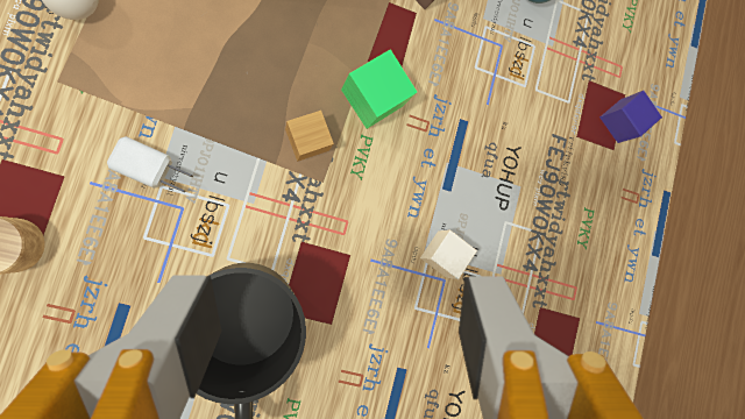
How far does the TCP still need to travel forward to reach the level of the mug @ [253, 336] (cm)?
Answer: 16.4 centimetres along the approach axis.
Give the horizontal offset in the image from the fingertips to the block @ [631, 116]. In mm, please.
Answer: 238 millimetres right, more or less.
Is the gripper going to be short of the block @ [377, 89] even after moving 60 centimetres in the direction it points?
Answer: nope
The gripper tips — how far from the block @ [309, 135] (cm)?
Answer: 24.0 centimetres.
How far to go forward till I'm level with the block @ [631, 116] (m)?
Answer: 0.303 metres ahead.
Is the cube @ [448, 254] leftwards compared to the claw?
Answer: nope
